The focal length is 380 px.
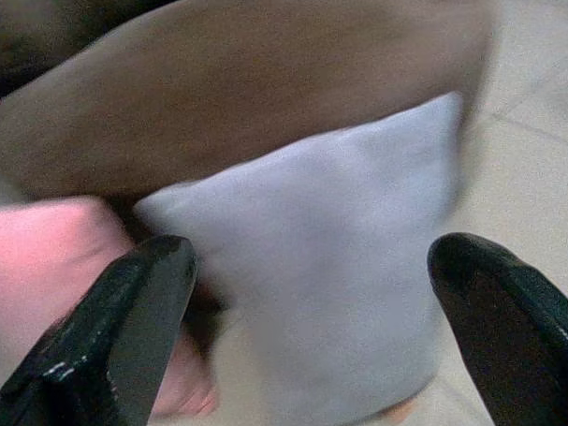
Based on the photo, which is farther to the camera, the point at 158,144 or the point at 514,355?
the point at 158,144

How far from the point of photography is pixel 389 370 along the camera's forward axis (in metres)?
0.409

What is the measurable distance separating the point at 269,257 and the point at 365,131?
0.141m

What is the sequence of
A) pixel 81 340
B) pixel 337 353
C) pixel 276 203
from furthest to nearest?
pixel 337 353
pixel 276 203
pixel 81 340

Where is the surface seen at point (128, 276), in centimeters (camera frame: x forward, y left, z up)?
(7.2, 2.9, -1.2)

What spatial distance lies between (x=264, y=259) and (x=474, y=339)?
0.244 m

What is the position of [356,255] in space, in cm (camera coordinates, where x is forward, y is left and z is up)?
(32.5, -6.1, -3.6)

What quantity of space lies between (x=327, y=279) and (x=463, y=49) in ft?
1.068

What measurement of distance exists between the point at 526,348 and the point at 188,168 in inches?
14.33

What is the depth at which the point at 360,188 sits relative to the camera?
321 millimetres

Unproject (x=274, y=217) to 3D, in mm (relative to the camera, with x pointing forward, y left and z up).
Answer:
(315, 8, -4)

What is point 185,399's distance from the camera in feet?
1.764

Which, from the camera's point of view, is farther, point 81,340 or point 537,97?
point 537,97

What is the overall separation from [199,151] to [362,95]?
17.9cm

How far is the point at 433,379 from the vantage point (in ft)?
1.790

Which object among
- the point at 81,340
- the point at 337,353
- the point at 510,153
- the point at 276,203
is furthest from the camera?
the point at 510,153

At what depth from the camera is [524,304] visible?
6.7 cm

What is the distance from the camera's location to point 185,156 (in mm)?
394

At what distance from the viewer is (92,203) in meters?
0.395

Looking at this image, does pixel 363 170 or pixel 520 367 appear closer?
pixel 520 367

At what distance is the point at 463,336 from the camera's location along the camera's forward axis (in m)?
0.089

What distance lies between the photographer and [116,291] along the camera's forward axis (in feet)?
0.222

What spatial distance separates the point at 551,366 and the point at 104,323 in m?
0.072
